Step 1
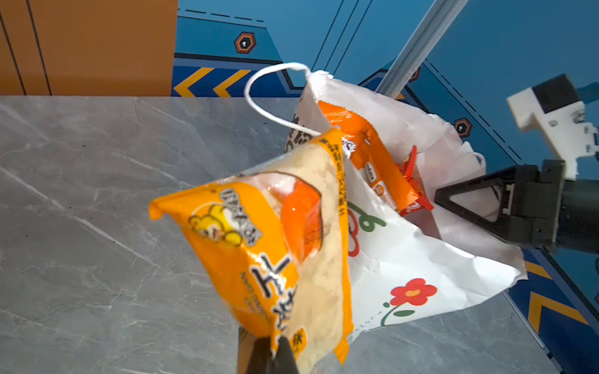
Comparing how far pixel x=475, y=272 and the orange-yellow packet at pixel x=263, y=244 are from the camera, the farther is pixel x=475, y=272.
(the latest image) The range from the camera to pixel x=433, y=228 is 0.35 m.
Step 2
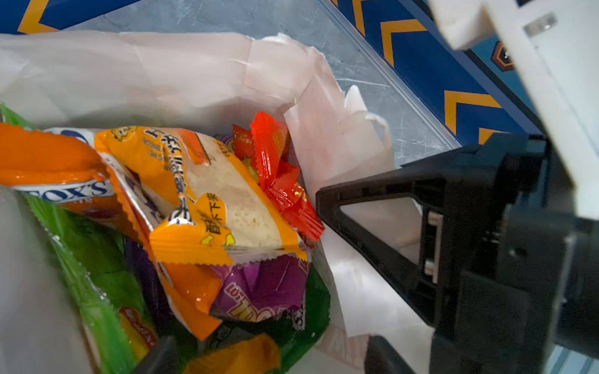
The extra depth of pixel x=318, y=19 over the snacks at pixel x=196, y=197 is 0.41 m.
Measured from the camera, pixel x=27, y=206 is 0.13 m away.
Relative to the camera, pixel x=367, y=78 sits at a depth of 0.52 m.
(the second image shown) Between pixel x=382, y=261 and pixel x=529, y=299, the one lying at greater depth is pixel x=382, y=261.
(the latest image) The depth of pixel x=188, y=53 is 0.15 m.
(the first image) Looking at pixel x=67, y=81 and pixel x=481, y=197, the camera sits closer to pixel x=481, y=197.
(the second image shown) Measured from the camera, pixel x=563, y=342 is 0.11 m away.
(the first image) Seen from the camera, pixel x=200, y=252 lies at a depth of 0.08 m.
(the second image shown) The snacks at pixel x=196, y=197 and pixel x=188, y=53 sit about 0.07 m from each other.
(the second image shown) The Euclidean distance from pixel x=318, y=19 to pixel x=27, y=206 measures 0.52 m.
